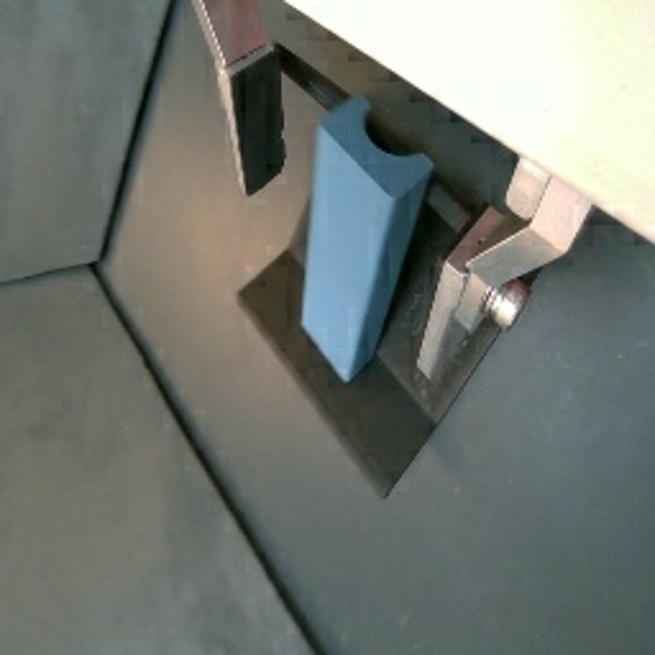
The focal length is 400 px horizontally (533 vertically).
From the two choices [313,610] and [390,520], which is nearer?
[390,520]

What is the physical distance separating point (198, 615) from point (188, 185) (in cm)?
23.2

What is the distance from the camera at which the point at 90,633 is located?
27.0 cm

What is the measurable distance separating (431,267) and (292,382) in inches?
4.30

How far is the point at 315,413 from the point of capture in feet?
0.845

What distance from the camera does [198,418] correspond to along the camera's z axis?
0.319 metres

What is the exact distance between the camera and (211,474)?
315mm

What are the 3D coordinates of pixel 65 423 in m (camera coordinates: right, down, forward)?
(-0.208, 0.059, 0.323)

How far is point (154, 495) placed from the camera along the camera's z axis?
301 millimetres

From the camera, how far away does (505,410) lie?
0.196 metres

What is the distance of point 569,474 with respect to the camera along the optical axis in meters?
0.184

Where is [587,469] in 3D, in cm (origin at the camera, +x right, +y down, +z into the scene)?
(12.1, 4.8, 18.0)

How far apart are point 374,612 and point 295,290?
15.7cm

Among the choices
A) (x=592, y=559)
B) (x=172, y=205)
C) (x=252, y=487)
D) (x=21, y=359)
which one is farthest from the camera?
(x=21, y=359)

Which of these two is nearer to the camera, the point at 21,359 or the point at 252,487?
the point at 252,487

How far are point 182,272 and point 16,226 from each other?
6.59 inches

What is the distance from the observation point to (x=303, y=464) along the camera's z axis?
0.266m
